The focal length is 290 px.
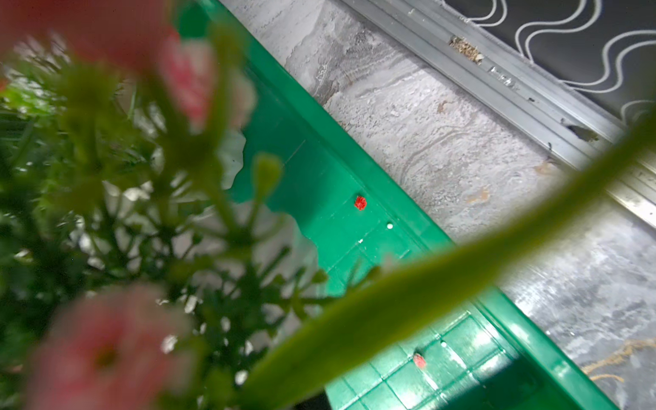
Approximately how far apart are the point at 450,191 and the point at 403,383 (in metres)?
0.14

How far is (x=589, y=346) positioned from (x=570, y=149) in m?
0.12

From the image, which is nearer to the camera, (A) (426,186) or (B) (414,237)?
(B) (414,237)

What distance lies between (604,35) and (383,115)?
0.11 metres

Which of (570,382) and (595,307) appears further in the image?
(595,307)

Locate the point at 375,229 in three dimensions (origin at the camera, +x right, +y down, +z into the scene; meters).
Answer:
(0.033, 0.017, 0.217)

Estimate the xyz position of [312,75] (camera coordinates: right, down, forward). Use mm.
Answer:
(-14, -93, 225)

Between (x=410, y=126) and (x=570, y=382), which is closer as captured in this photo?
(x=570, y=382)

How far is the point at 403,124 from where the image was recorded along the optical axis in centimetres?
21.5

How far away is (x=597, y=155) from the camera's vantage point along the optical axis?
0.19 metres

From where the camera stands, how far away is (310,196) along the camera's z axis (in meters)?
0.23

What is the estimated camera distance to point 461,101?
21.0cm

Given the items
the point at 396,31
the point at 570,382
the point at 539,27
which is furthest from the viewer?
the point at 396,31

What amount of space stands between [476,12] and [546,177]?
0.11 m

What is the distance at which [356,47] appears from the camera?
0.722ft

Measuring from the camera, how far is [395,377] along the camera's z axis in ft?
0.72

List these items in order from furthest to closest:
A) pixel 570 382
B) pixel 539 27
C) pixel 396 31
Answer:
1. pixel 396 31
2. pixel 539 27
3. pixel 570 382

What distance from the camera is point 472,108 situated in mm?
209

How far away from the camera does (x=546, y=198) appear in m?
0.20

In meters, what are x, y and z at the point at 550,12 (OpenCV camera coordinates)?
(0.117, -0.096, 0.176)

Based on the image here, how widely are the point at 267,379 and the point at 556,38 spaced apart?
0.742ft

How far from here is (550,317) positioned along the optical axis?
0.21 metres
